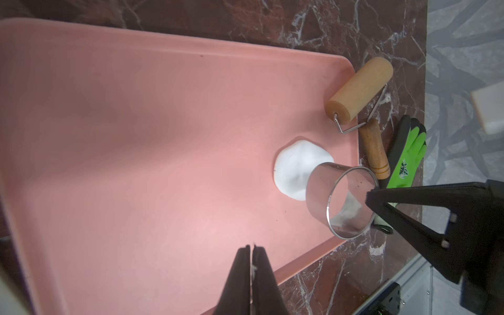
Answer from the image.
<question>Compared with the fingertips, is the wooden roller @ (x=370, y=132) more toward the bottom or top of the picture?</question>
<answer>Top.</answer>
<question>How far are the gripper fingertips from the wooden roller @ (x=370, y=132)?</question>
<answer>~27.5 centimeters.</answer>
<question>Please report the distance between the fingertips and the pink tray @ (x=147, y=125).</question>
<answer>~13.3 centimeters.</answer>
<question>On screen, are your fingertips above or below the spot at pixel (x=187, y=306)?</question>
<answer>Above.</answer>
